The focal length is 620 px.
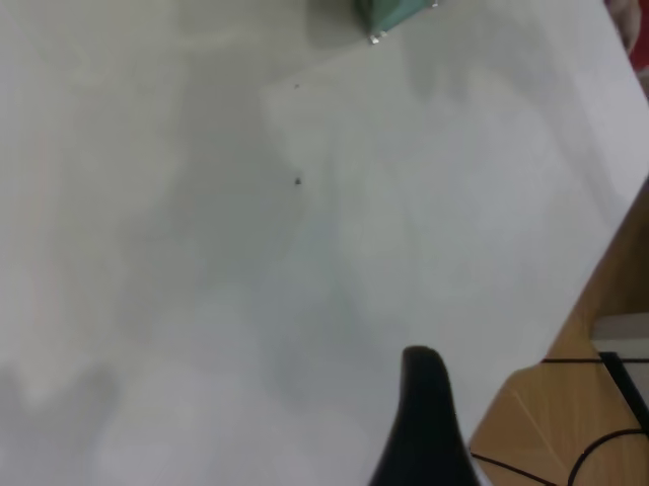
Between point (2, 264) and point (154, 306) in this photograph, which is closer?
point (2, 264)

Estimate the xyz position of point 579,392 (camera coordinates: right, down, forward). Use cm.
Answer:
(61.3, 35.2, 154.8)

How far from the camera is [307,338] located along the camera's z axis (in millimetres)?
401

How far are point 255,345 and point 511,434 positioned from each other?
1125mm

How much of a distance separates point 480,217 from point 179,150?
10.89 inches

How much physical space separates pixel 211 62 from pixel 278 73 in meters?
0.050

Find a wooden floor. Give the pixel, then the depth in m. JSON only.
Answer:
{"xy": [548, 425], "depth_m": 1.443}

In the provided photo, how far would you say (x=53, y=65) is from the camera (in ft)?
1.068

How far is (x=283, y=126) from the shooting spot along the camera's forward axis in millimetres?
413

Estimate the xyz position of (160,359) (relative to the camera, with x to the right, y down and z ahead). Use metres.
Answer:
(-0.092, 0.060, 0.338)

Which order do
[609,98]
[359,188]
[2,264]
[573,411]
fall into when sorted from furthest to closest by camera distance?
[573,411]
[609,98]
[359,188]
[2,264]

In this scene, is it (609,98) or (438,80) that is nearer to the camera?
(438,80)

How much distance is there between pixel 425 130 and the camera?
1.656 feet

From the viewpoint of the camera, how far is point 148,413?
0.330 m

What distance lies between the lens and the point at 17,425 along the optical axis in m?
0.291

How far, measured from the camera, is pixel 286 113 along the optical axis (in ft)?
1.367

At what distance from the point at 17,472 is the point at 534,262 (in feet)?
1.474

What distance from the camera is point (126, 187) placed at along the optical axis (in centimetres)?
34.0
